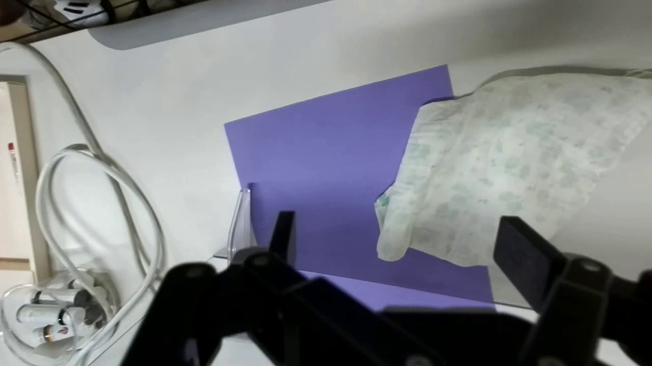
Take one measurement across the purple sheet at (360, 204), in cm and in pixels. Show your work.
Physical span: about 22.6 cm
Edges: (335, 93), (379, 282)
Span in pixels = sqrt((379 - 335)^2 + (282 - 93)^2) = 194 px
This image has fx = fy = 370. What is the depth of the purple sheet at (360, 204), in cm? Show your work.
Distance = focal length * physical span / span in pixels = 370 * 22.6 / 194 = 43.1 cm
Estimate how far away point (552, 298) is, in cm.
9.2
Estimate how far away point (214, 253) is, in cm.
48.0
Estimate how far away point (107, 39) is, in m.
0.455
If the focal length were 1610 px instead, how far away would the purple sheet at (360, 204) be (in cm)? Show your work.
Distance = focal length * physical span / span in pixels = 1610 * 22.6 / 194 = 187.6 cm
